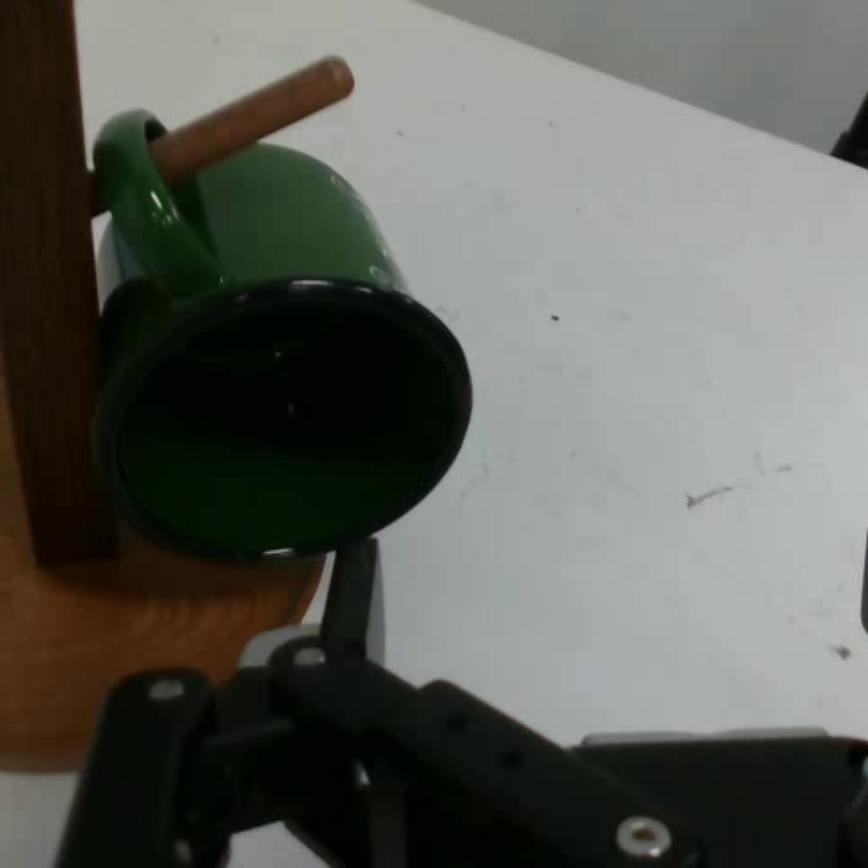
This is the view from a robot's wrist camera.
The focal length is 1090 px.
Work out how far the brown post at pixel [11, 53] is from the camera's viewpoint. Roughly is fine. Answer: 21 cm
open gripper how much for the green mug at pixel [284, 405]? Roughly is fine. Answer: 8 cm
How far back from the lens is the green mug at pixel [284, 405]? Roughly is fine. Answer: 34 cm
